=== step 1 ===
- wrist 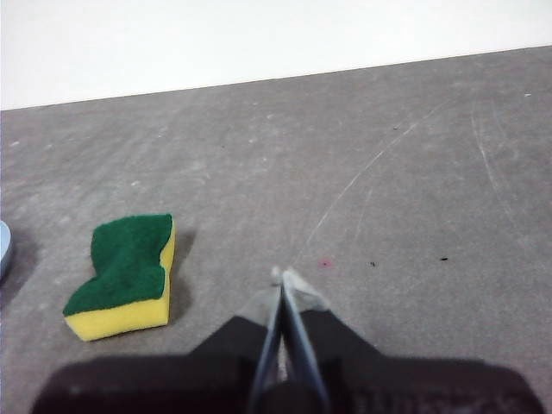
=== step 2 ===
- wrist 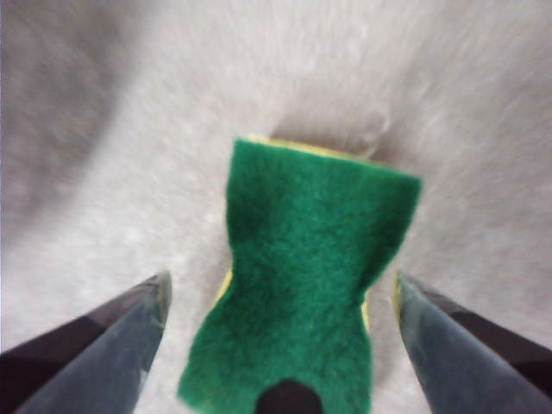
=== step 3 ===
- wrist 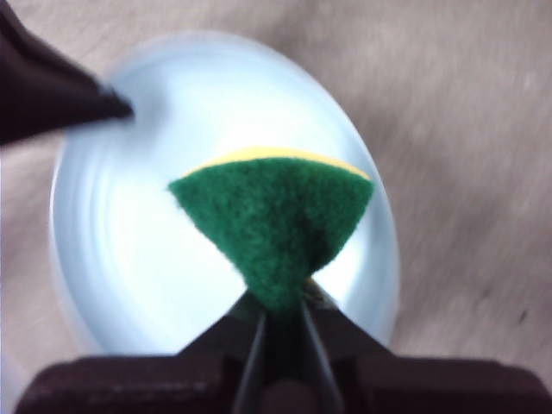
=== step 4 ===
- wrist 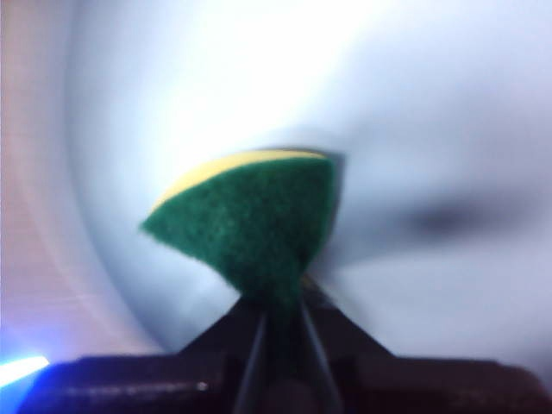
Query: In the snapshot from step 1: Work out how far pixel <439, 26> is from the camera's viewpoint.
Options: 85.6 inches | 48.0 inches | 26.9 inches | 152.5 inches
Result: 26.9 inches
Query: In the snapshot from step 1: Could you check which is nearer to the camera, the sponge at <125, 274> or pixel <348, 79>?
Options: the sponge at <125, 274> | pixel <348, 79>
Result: the sponge at <125, 274>
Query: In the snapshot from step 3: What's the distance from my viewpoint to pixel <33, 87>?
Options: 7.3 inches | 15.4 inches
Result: 7.3 inches
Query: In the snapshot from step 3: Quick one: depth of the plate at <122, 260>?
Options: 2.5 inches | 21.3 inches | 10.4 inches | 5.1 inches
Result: 10.4 inches
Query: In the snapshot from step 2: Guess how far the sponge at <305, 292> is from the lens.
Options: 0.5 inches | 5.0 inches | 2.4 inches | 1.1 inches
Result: 5.0 inches
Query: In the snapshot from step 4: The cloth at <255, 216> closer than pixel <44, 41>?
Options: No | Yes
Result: Yes
